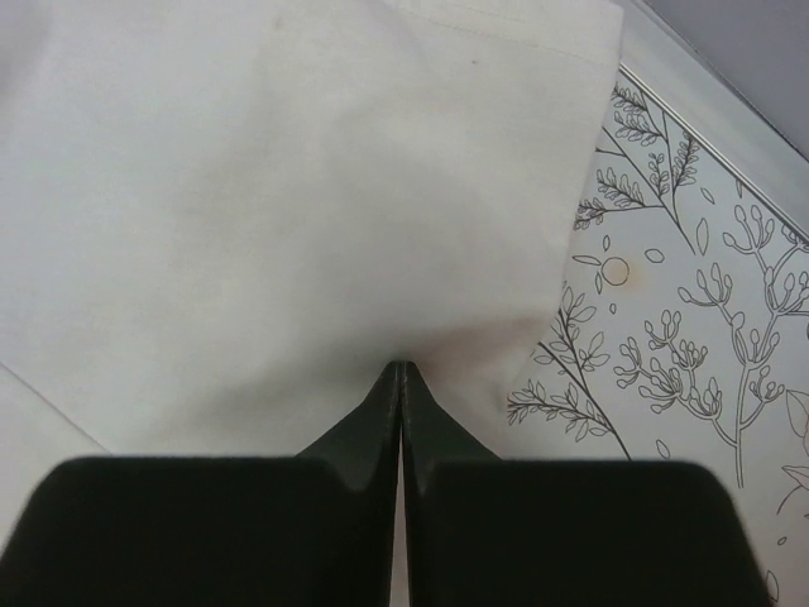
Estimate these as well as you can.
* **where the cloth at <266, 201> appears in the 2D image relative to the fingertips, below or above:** Above.
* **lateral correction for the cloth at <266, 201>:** Left.
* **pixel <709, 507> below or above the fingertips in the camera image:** Below.
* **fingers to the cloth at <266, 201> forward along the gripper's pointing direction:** 4.2 centimeters.
